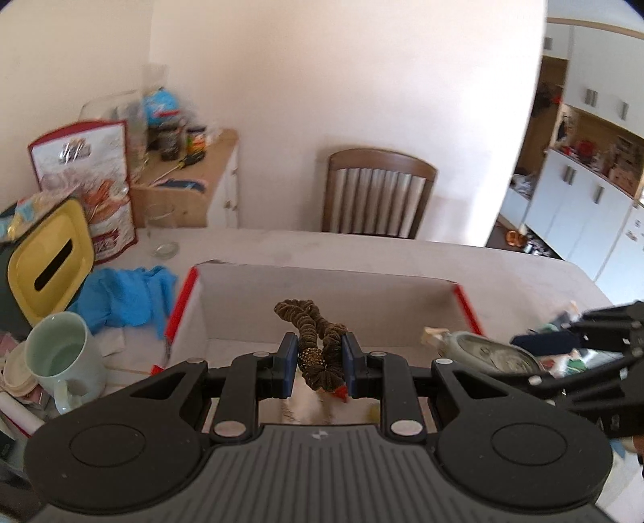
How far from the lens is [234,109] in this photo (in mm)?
956

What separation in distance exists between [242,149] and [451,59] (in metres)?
0.917

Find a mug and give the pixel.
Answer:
(65, 358)

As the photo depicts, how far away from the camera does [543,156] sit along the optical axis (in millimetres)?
2059

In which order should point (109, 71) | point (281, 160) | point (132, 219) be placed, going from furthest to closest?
point (281, 160) > point (109, 71) > point (132, 219)

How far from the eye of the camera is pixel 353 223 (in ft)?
4.041

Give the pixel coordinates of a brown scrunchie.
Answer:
[318,338]

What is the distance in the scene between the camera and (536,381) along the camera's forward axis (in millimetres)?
122

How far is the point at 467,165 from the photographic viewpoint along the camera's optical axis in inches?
47.43

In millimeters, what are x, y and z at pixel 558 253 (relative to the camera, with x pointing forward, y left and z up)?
(1984, -2066, 124)

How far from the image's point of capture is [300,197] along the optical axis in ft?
3.970

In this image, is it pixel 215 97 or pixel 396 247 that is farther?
pixel 215 97

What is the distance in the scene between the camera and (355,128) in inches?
41.85

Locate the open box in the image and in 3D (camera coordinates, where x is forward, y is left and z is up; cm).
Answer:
[403, 306], at (32.2, -9.3, -4.2)

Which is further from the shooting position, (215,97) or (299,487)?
(215,97)

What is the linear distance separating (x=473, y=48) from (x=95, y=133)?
1311mm

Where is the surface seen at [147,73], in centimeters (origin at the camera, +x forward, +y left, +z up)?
(76.3, 59.8, 68.1)

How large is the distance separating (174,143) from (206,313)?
0.670 meters

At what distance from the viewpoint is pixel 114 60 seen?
550 millimetres

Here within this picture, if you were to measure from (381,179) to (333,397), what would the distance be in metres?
1.008

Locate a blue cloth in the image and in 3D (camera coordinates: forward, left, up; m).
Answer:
(129, 294), at (0.321, 0.235, -0.033)
